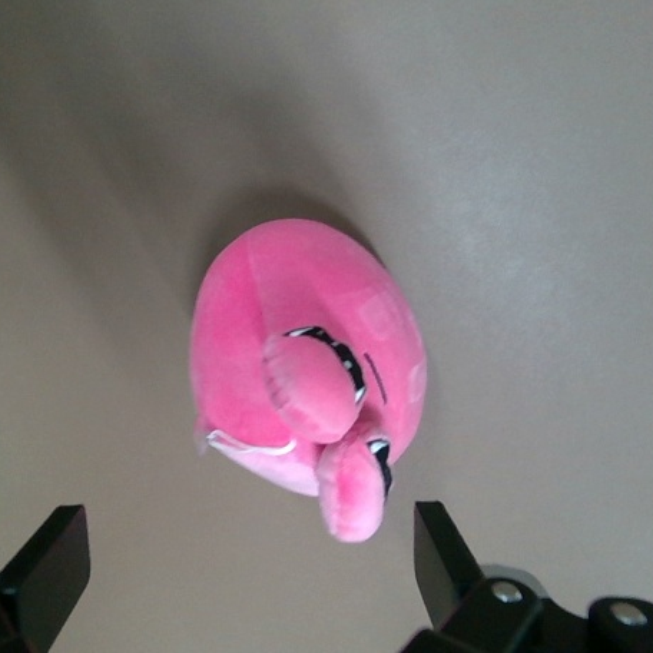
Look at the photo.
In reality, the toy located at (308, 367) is 17 centimeters wide.
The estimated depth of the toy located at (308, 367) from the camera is 25 centimeters.
